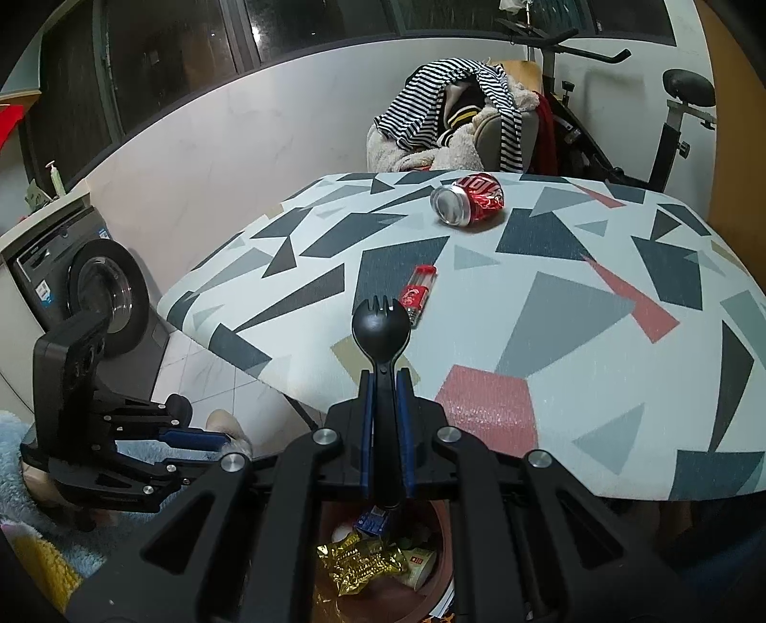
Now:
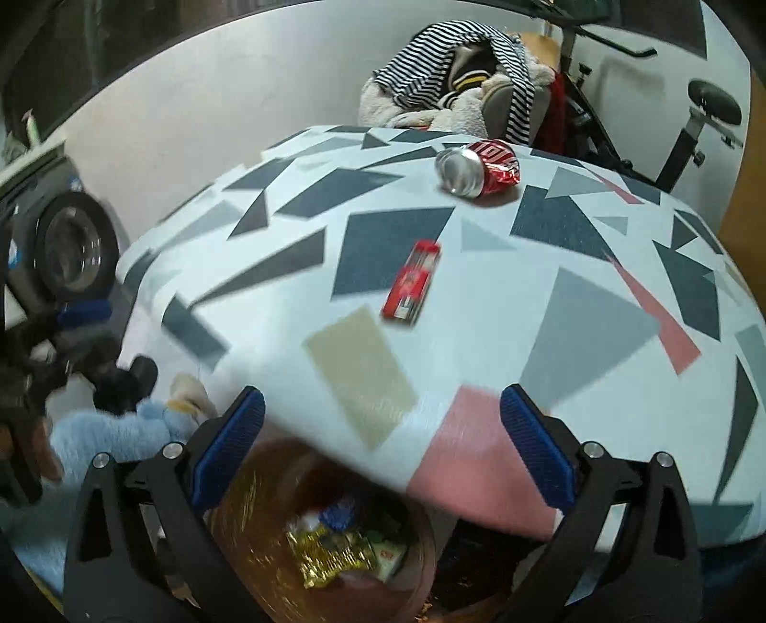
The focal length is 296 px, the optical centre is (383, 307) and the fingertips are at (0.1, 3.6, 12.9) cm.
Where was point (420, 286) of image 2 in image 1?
[419, 298]
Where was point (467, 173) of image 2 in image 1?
[456, 206]
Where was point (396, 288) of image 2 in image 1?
[400, 302]
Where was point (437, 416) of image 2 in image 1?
[433, 392]
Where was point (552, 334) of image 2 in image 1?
[530, 323]
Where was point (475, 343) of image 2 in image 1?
[463, 336]
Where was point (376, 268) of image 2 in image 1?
[385, 289]
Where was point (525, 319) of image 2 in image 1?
[505, 314]
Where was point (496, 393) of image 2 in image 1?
[480, 369]
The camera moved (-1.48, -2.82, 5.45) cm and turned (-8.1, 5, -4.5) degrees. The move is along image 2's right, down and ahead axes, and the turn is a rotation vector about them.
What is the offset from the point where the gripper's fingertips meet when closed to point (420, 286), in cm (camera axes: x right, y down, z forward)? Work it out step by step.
Match in image 1: (419, 298)
Lens distortion: small
Corrected for the turn = (419, 298) rotated by (8.1, -5, 4.5) degrees = (396, 258)
Shift in y = 258 - 286 = -28 px
Pixels from centre = 258 - 307 = -49 px
Depth = (focal length × move down - pixels from centre × move ahead) / shift = (296 × (-2.82) - (-49) × 5.45) / (-28) = (-834.72 - (-267.05)) / (-28) = -567.67 / (-28) = 20.3 cm
Right of the camera = (x - centre x) × depth / focal length = (420 - 383) × 20.3 / 296 = 2.5 cm
Down from the camera = (y - centre y) × depth / focal length = (286 - 307) × 20.3 / 296 = -1.4 cm
Offset = (right, down, depth) - fingertips = (2.5, -1.4, 20.3) - (0.1, 3.6, 12.9) = (2.4, -5.0, 7.4) cm
Between the fingers? no
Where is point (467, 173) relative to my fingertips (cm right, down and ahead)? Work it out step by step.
Match in image 1: (456, 206)
Lens distortion: too large to triangulate
Depth by eye ≈ 27.6 cm
Right of the camera ≈ 8.8 cm
Down from the camera ≈ -14.0 cm
Offset = (right, down, depth) - fingertips = (8.8, -14.0, 27.6) - (0.1, 3.6, 12.9) = (8.7, -17.6, 14.7) cm
Between the fingers? no
